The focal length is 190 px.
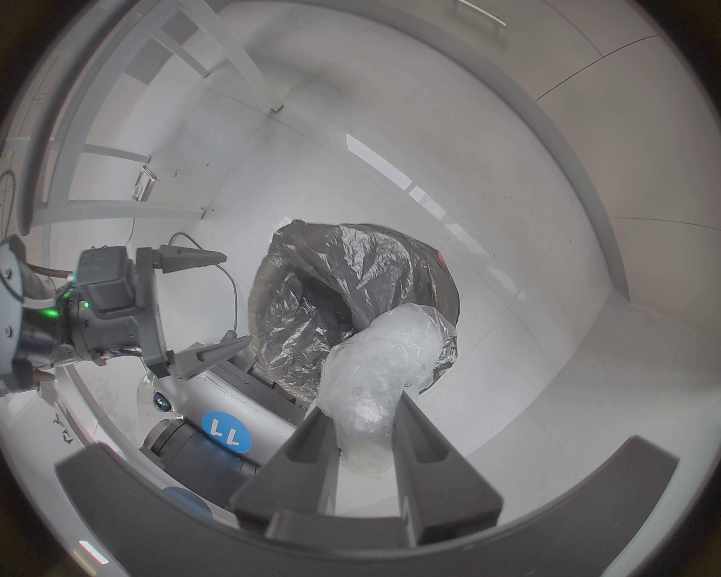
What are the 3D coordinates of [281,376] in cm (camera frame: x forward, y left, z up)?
(21.3, 9.6, -10.8)

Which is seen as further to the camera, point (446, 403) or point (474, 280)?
point (446, 403)

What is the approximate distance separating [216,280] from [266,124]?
40.6 cm

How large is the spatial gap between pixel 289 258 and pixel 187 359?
0.121 meters

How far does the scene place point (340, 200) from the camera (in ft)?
1.287

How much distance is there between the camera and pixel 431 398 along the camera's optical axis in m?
0.505

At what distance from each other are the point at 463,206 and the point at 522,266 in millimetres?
231

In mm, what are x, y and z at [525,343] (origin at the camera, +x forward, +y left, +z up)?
(464, -497, -165)

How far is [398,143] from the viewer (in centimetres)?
36.1

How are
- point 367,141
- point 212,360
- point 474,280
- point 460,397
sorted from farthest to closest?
point 460,397 > point 474,280 > point 367,141 > point 212,360

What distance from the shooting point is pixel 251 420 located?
26.4 centimetres

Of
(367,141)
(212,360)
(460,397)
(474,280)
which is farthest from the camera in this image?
(460,397)

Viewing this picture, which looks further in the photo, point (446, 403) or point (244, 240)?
point (446, 403)

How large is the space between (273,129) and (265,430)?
2.052 feet

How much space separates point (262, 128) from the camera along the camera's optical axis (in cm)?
35.3

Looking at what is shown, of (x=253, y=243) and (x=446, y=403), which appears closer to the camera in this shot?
(x=253, y=243)

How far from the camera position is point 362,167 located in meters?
0.375

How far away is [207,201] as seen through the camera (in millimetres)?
383

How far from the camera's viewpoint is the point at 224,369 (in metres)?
0.294

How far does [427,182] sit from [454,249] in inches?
6.33

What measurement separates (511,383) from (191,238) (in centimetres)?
104.7

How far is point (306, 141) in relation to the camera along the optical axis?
1.187 feet

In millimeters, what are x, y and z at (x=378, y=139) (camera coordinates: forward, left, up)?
(360, -40, 324)
